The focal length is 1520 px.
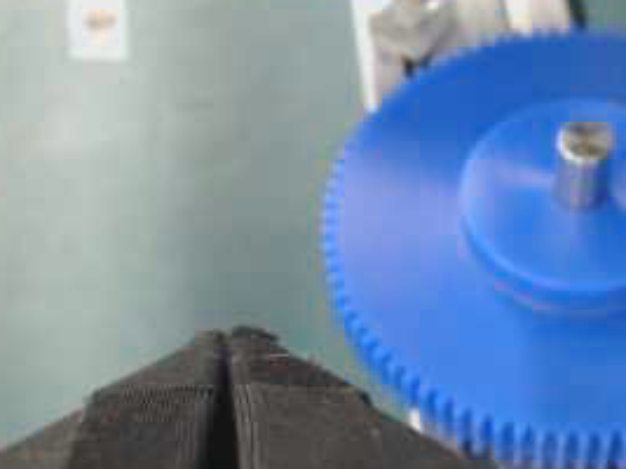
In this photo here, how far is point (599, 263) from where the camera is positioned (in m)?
0.334

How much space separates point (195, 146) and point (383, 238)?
102 mm

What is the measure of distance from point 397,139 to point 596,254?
0.198 feet

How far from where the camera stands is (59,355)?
0.403 meters

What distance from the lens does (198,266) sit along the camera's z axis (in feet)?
1.364

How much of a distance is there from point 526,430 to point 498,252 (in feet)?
0.132

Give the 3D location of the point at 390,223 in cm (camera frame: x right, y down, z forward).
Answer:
(1.8, -0.2, 35.6)

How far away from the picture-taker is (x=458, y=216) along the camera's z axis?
35.4 centimetres

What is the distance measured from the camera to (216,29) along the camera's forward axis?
1.524 ft

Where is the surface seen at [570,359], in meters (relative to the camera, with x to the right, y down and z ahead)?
(0.056, 0.027, 0.332)

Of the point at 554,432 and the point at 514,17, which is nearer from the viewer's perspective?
the point at 554,432

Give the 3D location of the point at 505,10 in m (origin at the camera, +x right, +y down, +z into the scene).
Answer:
(0.053, -0.062, 0.431)

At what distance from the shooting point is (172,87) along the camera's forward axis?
453 mm

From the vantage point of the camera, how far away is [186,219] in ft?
1.395

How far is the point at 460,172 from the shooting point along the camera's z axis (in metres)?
0.362

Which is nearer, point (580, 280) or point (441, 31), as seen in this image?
point (580, 280)

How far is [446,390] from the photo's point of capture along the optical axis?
33.1 centimetres

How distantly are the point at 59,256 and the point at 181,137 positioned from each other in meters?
0.051

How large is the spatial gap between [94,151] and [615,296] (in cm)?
17.3

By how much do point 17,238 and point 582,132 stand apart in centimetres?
17.1
